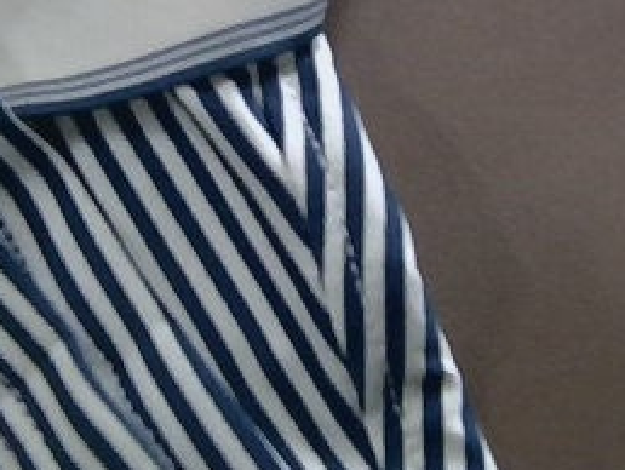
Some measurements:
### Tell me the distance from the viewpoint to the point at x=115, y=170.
I'd say 7.1 in.

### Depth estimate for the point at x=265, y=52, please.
Somewhere near 7.0 in.

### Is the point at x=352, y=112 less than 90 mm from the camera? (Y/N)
N

